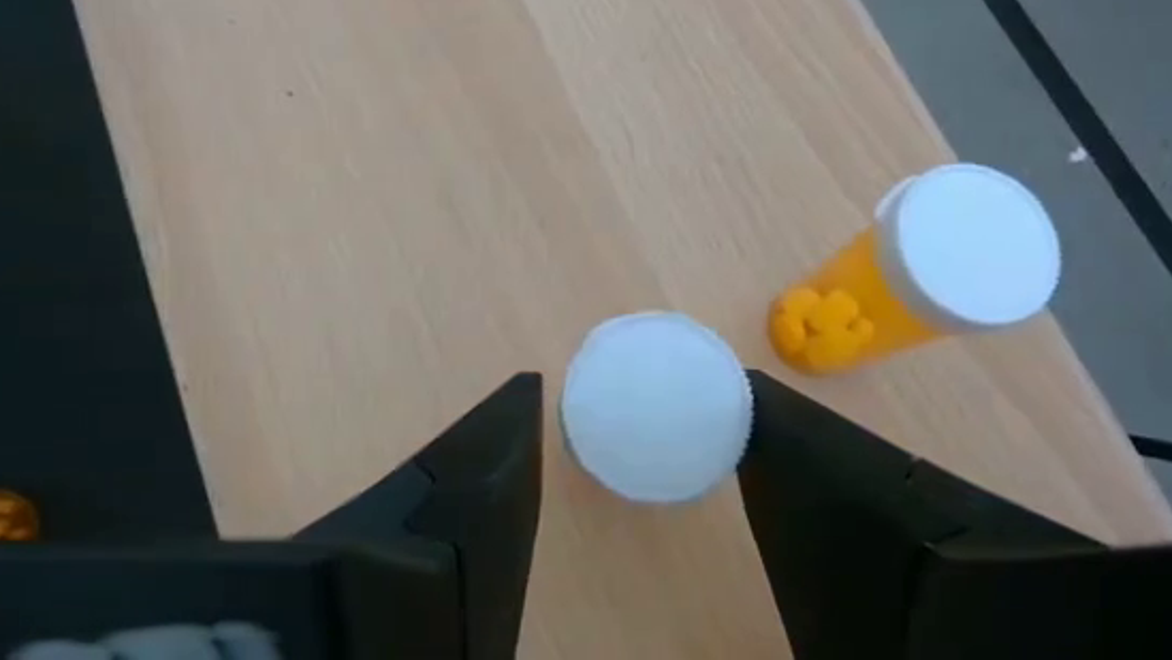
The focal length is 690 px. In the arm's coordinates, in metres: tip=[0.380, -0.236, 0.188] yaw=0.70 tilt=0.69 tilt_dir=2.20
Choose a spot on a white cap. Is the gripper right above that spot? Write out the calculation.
White cap: at (658, 385)
Spot straight below the gripper: (635, 395)
Gap right in the picture ≈ 0.001 m
Gap up in the picture ≈ -0.002 m
Picture right, in the arm's axes = (cos(yaw), sin(yaw)) = (cos(0.70), sin(0.70)) = (0.765, 0.644)
Picture up, in the arm's axes = (-sin(yaw), cos(yaw)) = (-0.644, 0.765)
Move = gap right × picture right + gap up × picture up = 0.001 × (0.765, 0.644) + (-0.002) × (-0.644, 0.765) = (0.002, -0.001) m
Goal = tip + move = (0.380, -0.236) + (0.002, -0.001) = (0.382, -0.237) m
Length of the move = √(0.002² + (-0.001)²) = 0.002 m
Lined up (within 0.02 m)? 0.002 < 0.02, so yes
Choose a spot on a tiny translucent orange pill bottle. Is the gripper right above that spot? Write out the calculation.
Tiny translucent orange pill bottle: at (946, 272)
Spot straight below the gripper: (635, 395)
Gap right in the picture ≈ 0.045 m
Gap up in the picture ≈ 0.016 m
Picture right, in the arm's axes = (cos(yaw), sin(yaw)) = (cos(0.70), sin(0.70)) = (0.765, 0.644)
Picture up, in the arm's axes = (-sin(yaw), cos(yaw)) = (-0.644, 0.765)
Move = gap right × picture right + gap up × picture up = 0.045 × (0.765, 0.644) + 0.016 × (-0.644, 0.765) = (0.024, 0.041) m
Goal = tip + move = (0.380, -0.236) + (0.024, 0.041) = (0.404, -0.195) m
Length of the move = √(0.024² + 0.041²) = 0.048 m
Lined up (within 0.02 m)? 0.048 ≥ 0.02, so no
